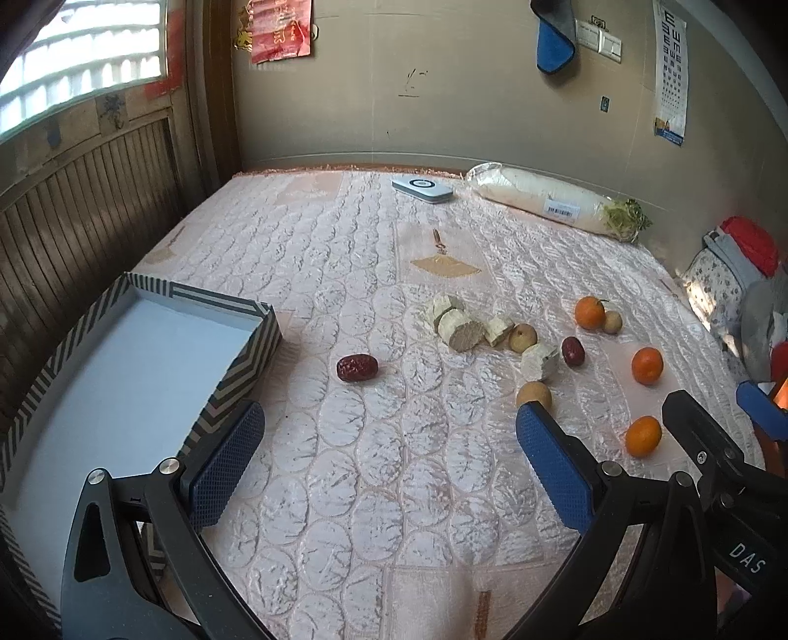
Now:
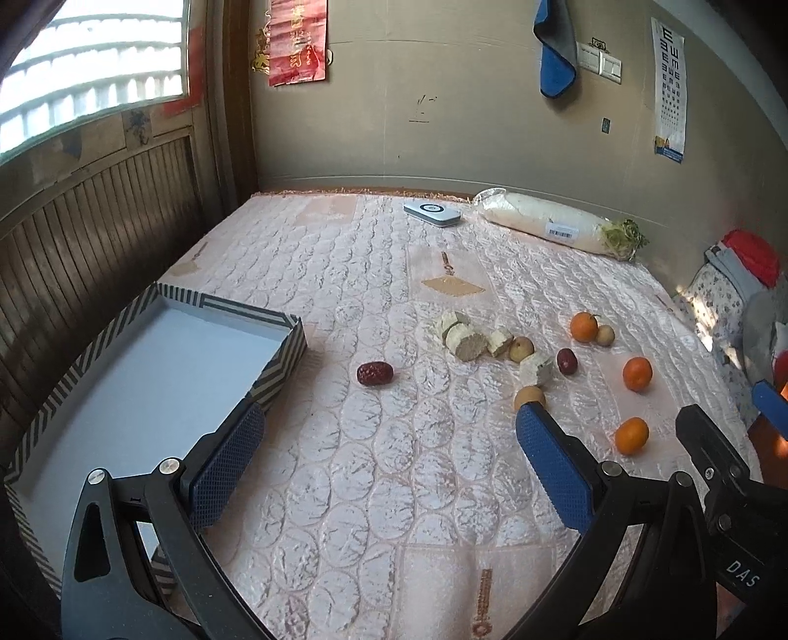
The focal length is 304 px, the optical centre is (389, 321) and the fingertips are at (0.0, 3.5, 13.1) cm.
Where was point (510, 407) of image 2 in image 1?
[511, 406]
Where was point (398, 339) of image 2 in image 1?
[384, 327]
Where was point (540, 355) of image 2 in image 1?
[545, 345]
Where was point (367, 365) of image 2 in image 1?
[348, 359]
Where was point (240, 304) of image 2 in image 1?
[210, 293]
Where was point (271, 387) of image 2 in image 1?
[239, 387]
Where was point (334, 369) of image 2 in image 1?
[311, 364]
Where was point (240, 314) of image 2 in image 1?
[210, 304]
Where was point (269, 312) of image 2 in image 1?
[239, 300]
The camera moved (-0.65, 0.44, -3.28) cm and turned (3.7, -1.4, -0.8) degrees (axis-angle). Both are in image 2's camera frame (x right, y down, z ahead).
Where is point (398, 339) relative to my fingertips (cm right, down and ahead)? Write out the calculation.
In image 1: (384, 327)
Lens distortion: small
With the camera's turn undone = (384, 327) rotated by (-3.7, 1.4, 0.8) degrees = (391, 347)
Shift in y = 347 - 339 = 8 px, too small to triangulate
Estimated depth: about 28.5 cm
Right of the camera = (x - centre x) * depth / focal length = (398 - 389) * 28.5 / 304 = 0.8 cm
Down from the camera = (y - centre y) * depth / focal length = (339 - 321) * 28.5 / 304 = 1.7 cm
From the fingertips = (right, down, depth) - fingertips = (0.8, 1.7, 28.5) - (0.0, 3.5, 13.1) = (0.8, -1.8, 15.4) cm
Between the fingers? no
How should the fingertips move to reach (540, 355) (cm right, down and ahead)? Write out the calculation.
In image 1: (545, 345)
Lens distortion: noticeable, but triangulation still works here
With the camera's turn undone = (545, 345) rotated by (-3.7, 1.4, 0.8) degrees = (555, 368)
Shift in x = 555 - 540 = 15 px
Pixels from centre = 555 - 389 = 166 px
Depth = (focal length * move right - pixels from centre * move ahead) / shift = (304 * (-0.65) - 166 * (-3.28)) / 15 = (-197.6 - (-544.48)) / 15 = 346.88 / 15 = 23.1 cm
Right of the camera: about 12.6 cm
Down from the camera: about 2.8 cm
From the fingertips = (right, down, depth) - fingertips = (12.6, 2.8, 23.1) - (0.0, 3.5, 13.1) = (12.6, -0.7, 10.0) cm
Between the fingers? no
